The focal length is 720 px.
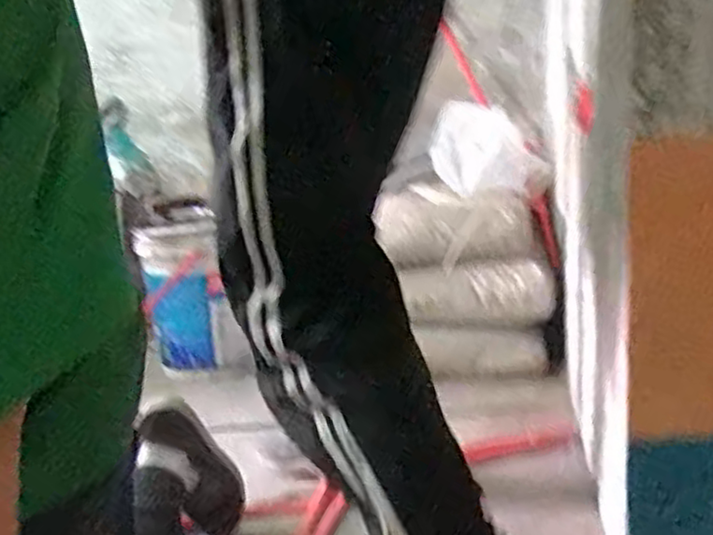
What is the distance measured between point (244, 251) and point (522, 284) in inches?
35.10

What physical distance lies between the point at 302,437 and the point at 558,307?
90.6 centimetres

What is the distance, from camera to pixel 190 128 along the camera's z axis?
26.89 inches

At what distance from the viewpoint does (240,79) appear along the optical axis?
2.086ft

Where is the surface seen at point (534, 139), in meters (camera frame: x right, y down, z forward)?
(0.454, -0.325, 1.836)

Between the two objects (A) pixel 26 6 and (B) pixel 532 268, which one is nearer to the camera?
(A) pixel 26 6

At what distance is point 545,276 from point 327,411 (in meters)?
0.918

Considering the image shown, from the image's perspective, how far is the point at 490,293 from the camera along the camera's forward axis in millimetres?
1479

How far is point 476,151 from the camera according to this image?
1.692m

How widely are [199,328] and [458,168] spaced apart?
70.3 centimetres

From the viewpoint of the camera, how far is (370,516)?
0.615 metres

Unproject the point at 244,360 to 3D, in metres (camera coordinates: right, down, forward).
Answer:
(-0.247, 0.205, 1.593)

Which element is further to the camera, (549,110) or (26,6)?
(549,110)

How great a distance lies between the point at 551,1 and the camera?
5.362 ft

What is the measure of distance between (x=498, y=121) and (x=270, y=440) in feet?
3.001

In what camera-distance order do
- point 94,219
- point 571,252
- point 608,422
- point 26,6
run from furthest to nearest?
1. point 571,252
2. point 608,422
3. point 94,219
4. point 26,6

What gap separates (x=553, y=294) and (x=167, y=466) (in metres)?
0.851

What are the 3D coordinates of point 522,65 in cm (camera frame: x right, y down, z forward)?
(42.1, -51.4, 183.0)

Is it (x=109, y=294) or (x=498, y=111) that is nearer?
(x=109, y=294)

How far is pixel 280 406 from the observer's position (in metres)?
0.663

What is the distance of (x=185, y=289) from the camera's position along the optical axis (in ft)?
5.061

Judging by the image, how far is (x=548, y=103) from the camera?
5.907ft

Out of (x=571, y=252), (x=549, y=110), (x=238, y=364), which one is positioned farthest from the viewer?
(x=549, y=110)
